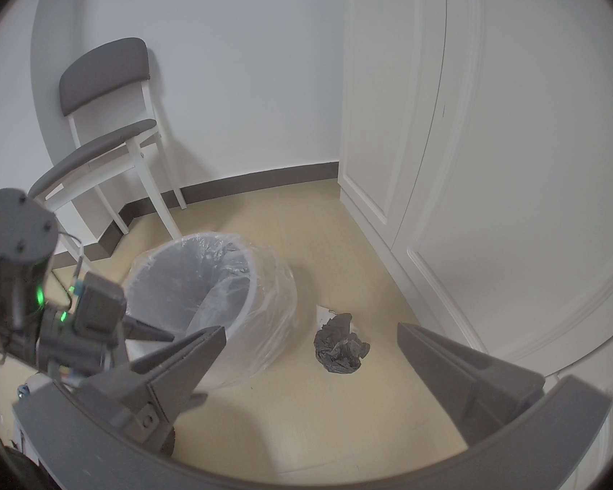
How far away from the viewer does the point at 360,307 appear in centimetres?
46.5

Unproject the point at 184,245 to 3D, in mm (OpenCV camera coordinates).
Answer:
(-222, 3, 305)

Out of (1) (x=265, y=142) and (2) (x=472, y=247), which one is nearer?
(2) (x=472, y=247)

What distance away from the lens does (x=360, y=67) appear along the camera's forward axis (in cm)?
36.2

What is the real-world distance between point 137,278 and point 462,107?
582 mm

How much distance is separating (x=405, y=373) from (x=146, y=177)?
2.530 ft

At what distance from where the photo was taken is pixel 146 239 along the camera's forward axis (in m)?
0.66

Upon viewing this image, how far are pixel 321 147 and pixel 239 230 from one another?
21.57 inches

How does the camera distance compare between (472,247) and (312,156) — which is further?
(312,156)

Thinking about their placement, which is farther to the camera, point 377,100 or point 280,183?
point 280,183

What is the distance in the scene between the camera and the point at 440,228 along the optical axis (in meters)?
0.30

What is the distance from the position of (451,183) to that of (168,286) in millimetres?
535

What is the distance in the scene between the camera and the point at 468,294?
0.25 m

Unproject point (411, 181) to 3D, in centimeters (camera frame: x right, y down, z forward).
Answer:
(21.8, -13.1, 34.2)

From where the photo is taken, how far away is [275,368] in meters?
0.37

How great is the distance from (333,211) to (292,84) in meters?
0.56

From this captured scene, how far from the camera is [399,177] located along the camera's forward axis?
37.7cm

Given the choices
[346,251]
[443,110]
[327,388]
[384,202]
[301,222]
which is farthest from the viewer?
[301,222]

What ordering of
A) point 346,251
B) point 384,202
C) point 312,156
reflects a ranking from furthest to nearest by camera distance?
point 312,156 → point 346,251 → point 384,202

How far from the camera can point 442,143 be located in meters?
0.24

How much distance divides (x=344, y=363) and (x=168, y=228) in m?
0.56

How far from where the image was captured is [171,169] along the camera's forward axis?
0.66m

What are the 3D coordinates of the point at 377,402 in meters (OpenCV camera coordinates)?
(0.145, 0.329, 0.307)
